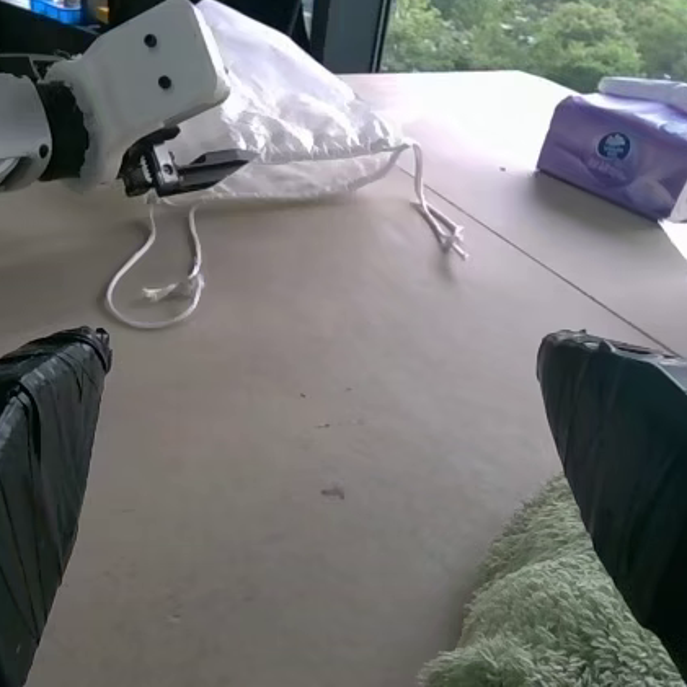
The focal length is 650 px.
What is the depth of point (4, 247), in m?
0.345
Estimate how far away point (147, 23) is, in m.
0.269
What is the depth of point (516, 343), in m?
0.305
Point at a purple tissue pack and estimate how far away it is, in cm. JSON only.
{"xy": [653, 149], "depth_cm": 43.9}
